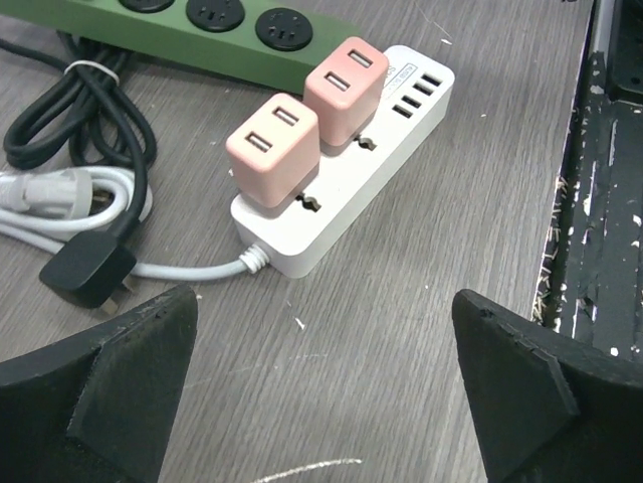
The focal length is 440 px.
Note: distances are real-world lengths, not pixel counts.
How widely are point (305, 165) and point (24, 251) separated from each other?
17.6 cm

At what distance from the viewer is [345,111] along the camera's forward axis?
0.200 m

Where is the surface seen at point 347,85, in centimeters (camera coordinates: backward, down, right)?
(-20.2, -7.3, 1.2)

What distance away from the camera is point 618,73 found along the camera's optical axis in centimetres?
28.8

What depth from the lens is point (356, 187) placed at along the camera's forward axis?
0.230 meters

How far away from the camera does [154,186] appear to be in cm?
27.1

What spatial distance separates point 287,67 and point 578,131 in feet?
0.640

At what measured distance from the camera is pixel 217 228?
0.842 feet

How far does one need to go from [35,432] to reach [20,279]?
0.714 feet

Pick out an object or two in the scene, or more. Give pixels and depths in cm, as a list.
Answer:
- green power strip (177, 30): 27.0 cm
- socket (338, 176): 23.2 cm

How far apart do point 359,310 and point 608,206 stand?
0.164 m

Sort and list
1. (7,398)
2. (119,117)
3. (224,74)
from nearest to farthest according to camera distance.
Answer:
(7,398) → (119,117) → (224,74)

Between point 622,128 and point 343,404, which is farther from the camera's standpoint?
point 622,128

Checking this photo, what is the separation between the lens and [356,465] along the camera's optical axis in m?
0.201

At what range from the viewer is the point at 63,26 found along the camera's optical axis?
0.281m

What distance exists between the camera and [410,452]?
0.203 meters

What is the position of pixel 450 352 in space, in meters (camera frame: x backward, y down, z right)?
(-0.222, 0.057, 0.067)
